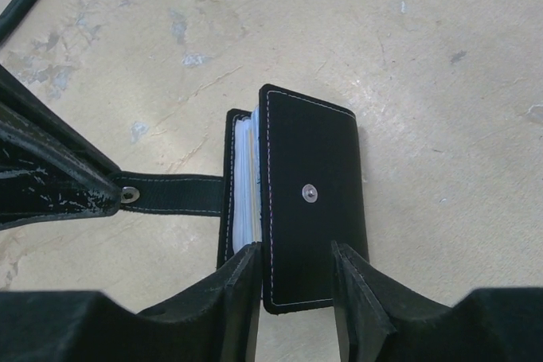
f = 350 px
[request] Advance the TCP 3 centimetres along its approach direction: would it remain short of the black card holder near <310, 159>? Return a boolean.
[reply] True
